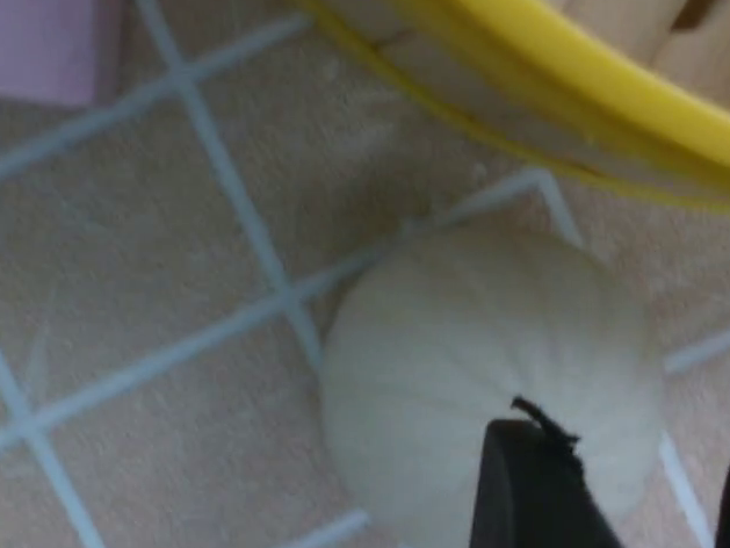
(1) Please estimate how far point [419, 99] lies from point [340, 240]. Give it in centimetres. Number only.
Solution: 2.7
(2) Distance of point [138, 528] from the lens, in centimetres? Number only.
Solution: 17.3
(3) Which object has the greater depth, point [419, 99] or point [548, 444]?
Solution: point [419, 99]
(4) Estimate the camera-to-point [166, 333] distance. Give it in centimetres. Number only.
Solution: 16.9
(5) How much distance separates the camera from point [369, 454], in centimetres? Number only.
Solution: 15.1
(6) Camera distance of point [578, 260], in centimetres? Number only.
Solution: 16.0
